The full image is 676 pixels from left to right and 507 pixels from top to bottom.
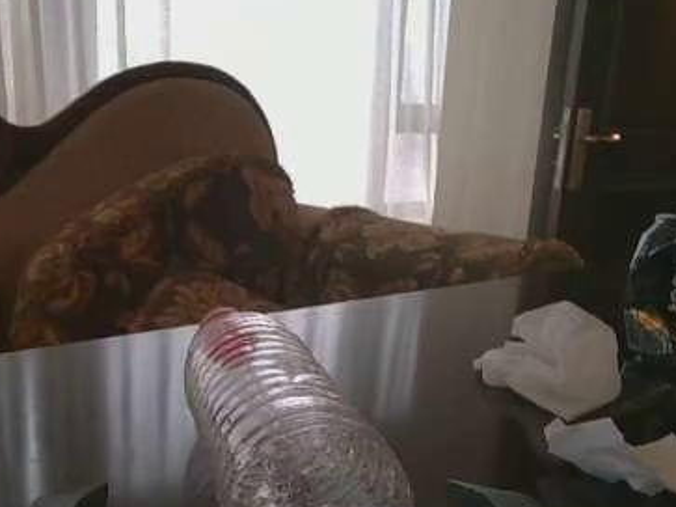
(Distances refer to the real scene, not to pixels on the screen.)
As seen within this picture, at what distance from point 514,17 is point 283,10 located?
81.7 cm

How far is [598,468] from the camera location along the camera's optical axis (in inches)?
13.28

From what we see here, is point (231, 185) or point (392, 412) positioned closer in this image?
point (392, 412)

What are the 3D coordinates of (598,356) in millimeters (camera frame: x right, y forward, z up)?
(149, 442, -61)

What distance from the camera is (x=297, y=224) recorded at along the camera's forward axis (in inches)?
69.81

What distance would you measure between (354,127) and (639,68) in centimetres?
107.1

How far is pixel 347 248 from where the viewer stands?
1.674 m

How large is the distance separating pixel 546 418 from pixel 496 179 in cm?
212.5

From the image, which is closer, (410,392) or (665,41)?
(410,392)

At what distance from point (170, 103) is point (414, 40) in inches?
64.49

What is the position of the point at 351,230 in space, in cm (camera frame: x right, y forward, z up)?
(2.6, 171.7, 5.1)

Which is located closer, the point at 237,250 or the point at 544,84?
the point at 237,250

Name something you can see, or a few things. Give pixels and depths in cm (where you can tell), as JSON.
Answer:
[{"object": "bottle", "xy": [295, 442]}, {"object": "wads", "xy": [554, 358], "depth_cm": 44.5}]

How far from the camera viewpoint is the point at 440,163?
2652 millimetres

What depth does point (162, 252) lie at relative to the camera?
155.7 centimetres

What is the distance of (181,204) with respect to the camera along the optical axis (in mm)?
1592

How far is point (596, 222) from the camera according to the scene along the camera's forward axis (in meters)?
2.360

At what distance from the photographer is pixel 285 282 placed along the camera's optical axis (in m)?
1.725
